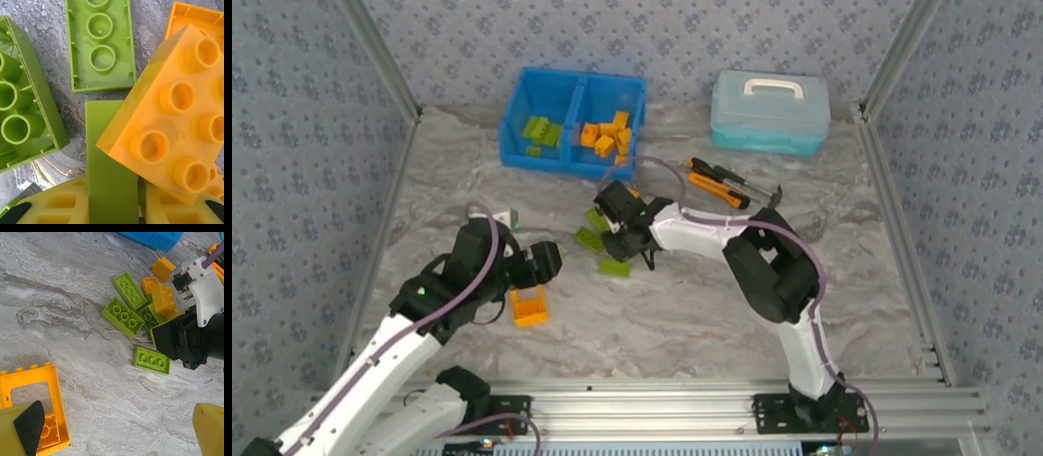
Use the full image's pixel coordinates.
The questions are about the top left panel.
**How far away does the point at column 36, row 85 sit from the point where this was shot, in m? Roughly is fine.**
0.08 meters

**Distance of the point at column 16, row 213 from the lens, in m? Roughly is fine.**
0.06 meters

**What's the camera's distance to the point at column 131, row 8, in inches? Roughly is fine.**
4 inches

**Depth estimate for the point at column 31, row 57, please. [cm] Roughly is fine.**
9 centimeters

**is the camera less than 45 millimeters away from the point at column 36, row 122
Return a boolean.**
false

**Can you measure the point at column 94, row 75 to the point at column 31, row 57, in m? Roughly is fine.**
0.03 meters

